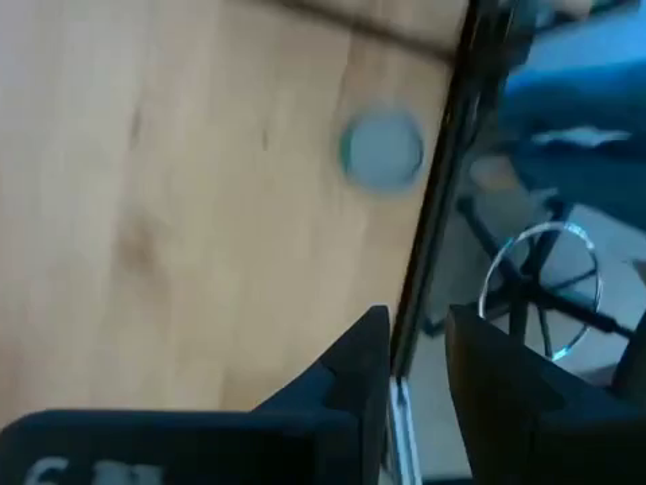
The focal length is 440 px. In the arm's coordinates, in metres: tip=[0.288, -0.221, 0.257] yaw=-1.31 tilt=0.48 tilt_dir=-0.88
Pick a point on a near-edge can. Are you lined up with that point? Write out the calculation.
Near-edge can: pixel (382, 146)
Where the gripper would land: (246, 224)
Error right in the picture ≈ 0.114 m
Error up in the picture ≈ 0.062 m
Picture right, in the arm's axes = (cos(yaw), sin(yaw)) = (cos(-1.31), sin(-1.31)) = (0.258, -0.966)
Picture up, in the arm's axes = (-sin(yaw), cos(yaw)) = (0.966, 0.258)
Move = error right × picture right + error up × picture up = 0.114 × (0.258, -0.966) + 0.062 × (0.966, 0.258) = (0.089, -0.094) m
New position = tip + move = (0.288, -0.221) + (0.089, -0.094) = (0.377, -0.315) m
Distance to move = √(0.089² + (-0.094)²) = 0.129 m
Lined up (within 0.02 m)? 0.129 ≥ 0.02, so no
